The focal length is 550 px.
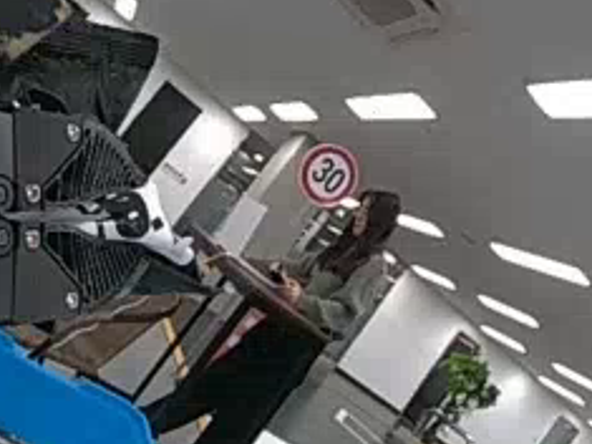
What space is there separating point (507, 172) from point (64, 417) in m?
4.150

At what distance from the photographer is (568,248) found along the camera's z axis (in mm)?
4705

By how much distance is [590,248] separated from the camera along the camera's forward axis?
4.397 meters

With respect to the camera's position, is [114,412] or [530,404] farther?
[530,404]

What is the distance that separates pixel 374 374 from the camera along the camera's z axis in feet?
27.226

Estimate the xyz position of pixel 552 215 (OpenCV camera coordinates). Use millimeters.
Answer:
(2070, -52, 4335)

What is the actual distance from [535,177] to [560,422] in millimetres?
6265

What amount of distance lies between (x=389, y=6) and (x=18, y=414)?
10.548 ft

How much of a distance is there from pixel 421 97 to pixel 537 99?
116.9cm

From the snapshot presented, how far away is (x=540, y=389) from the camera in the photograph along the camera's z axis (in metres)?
8.551

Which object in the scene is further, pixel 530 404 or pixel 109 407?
pixel 530 404

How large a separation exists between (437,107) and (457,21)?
44.22 inches

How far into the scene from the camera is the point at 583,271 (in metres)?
4.904

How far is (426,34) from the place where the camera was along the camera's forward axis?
3333mm

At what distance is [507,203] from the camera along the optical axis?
4.714 m

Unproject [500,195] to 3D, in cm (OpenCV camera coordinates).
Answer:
(176.8, -23.1, 468.0)

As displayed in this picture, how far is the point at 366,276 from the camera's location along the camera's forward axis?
2.519m

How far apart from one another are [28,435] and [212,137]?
772.6 cm

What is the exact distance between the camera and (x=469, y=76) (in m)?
3.422

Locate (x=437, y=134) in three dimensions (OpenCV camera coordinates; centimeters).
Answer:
(116.9, -72.1, 448.2)
